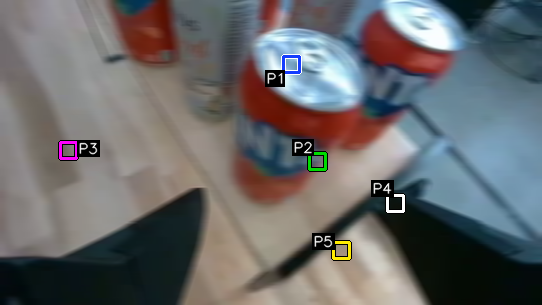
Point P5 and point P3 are 385 mm apart.
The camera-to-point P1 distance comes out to 131 mm.
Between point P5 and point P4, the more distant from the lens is point P5.
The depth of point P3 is 357 mm.
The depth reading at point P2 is 163 mm.
